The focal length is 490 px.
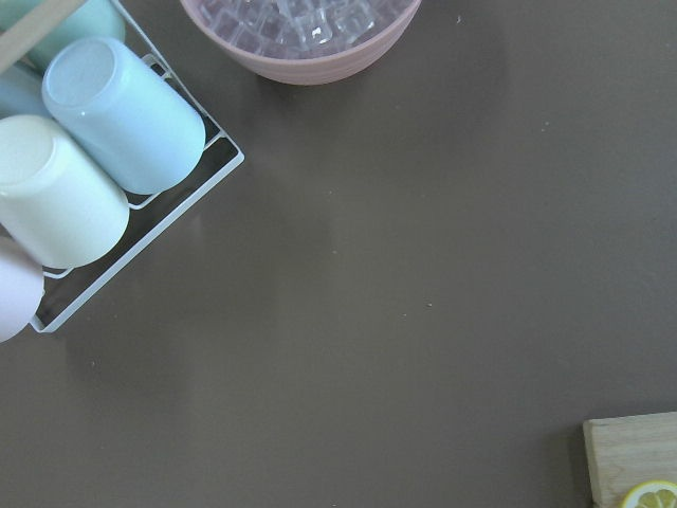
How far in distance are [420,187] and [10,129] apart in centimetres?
29.4

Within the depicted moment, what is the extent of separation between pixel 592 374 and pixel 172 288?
0.35 m

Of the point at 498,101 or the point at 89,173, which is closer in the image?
the point at 89,173

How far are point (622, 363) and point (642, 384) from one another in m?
0.02

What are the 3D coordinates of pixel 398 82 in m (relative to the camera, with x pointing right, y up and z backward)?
(0.052, 0.155, -0.435)

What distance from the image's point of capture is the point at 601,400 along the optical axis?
0.39 metres

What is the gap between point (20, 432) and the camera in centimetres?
41.1

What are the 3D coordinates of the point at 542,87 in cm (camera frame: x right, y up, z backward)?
(17.6, 14.7, -42.6)

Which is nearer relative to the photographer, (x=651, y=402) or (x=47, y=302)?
(x=651, y=402)

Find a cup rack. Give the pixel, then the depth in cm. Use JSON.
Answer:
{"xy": [154, 234], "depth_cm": 42.5}

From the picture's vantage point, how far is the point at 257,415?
40.1cm

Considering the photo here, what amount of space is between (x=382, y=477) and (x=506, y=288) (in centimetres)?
18.1

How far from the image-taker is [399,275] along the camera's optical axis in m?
0.41

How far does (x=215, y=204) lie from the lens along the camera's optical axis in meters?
0.43

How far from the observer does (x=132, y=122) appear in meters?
0.30

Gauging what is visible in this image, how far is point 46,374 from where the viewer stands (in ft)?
1.37

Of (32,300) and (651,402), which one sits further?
(651,402)

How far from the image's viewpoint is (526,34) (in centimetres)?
43.5
